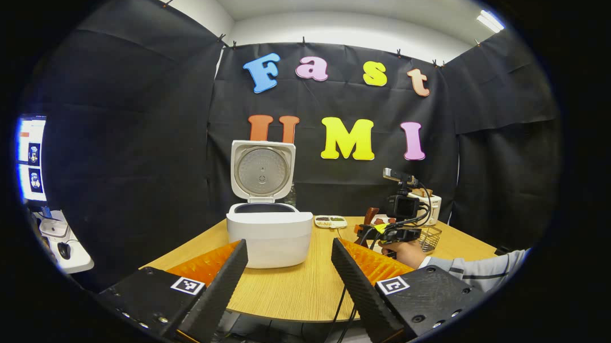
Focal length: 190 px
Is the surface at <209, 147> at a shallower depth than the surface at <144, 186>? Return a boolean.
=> false
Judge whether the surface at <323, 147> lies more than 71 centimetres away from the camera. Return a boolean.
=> true
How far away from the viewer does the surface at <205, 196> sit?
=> 97.9 centimetres
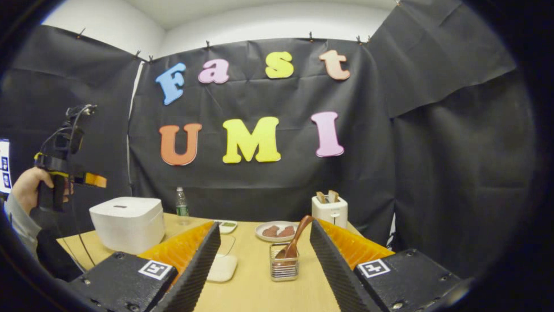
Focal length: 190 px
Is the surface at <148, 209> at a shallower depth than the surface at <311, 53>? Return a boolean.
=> true
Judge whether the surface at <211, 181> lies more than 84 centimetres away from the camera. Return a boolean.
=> true
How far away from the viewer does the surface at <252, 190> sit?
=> 106.5 centimetres
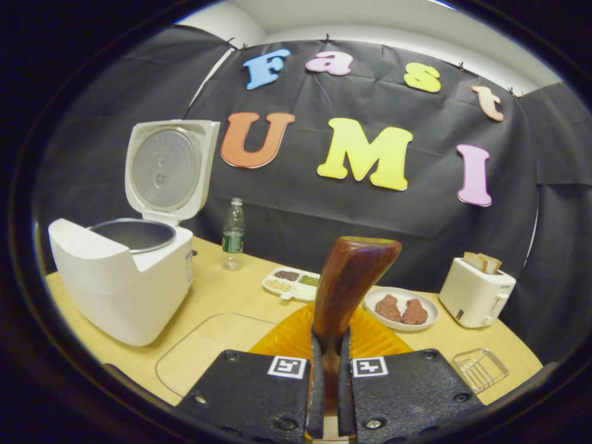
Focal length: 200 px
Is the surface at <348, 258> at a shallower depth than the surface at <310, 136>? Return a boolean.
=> true
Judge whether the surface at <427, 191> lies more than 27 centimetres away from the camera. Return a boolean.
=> true
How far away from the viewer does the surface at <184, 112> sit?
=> 76.1 centimetres
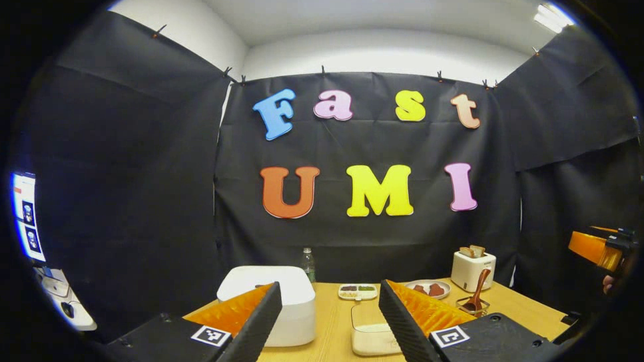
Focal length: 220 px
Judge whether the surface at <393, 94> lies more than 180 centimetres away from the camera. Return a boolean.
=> false
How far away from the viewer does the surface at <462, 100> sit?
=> 98.1 centimetres
